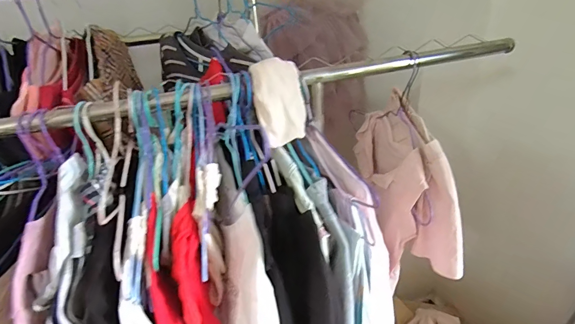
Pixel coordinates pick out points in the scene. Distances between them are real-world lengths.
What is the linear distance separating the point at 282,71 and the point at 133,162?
0.906 ft

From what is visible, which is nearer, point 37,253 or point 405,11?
point 37,253

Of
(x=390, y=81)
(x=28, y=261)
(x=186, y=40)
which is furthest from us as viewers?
(x=390, y=81)

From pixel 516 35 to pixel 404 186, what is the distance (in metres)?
0.749

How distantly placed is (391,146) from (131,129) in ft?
1.624

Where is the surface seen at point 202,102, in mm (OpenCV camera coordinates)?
(-135, -94, 572)

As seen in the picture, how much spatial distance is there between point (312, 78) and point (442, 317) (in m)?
0.985

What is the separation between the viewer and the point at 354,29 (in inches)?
43.93

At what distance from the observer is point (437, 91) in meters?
1.227

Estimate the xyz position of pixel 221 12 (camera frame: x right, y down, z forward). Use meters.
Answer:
(-0.153, -0.347, 0.839)

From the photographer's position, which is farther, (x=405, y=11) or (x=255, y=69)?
(x=405, y=11)

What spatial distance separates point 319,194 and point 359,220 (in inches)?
3.59

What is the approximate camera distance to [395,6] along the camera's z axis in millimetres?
1041

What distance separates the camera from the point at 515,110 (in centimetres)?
113.3

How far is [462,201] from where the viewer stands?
53.18 inches

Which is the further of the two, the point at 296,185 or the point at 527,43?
the point at 527,43

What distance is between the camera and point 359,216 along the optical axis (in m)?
0.578

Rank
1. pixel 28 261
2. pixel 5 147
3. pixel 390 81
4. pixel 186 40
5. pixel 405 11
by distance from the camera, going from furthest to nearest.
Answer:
pixel 390 81 > pixel 405 11 > pixel 186 40 > pixel 5 147 > pixel 28 261

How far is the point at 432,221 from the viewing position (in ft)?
2.189

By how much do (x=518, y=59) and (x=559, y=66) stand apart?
0.354 ft

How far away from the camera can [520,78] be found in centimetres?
110.2

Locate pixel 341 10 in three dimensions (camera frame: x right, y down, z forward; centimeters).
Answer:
(17.0, -47.7, 113.9)

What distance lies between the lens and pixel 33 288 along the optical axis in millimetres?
484
